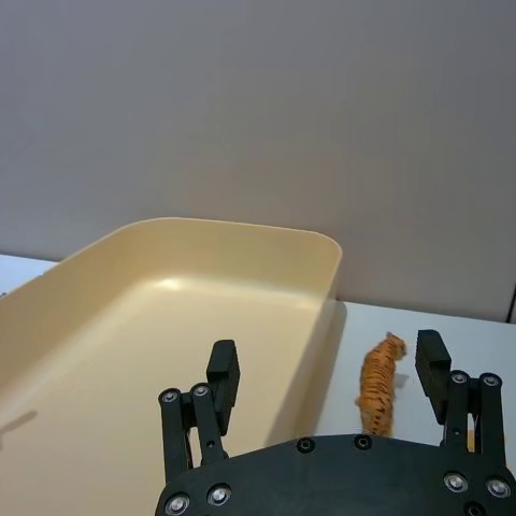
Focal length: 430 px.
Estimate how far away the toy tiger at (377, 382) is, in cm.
31.3
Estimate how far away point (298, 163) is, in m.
0.422
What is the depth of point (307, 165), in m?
0.420
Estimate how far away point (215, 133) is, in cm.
42.5
